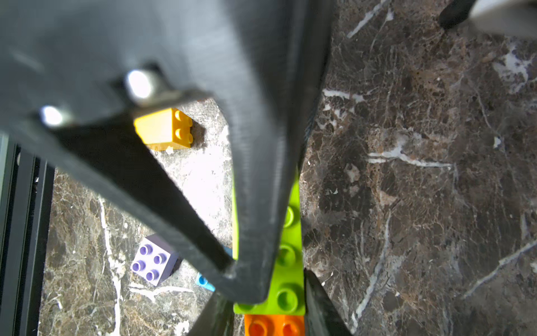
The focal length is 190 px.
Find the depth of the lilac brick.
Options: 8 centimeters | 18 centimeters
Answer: 18 centimeters
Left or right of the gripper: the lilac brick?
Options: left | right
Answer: left
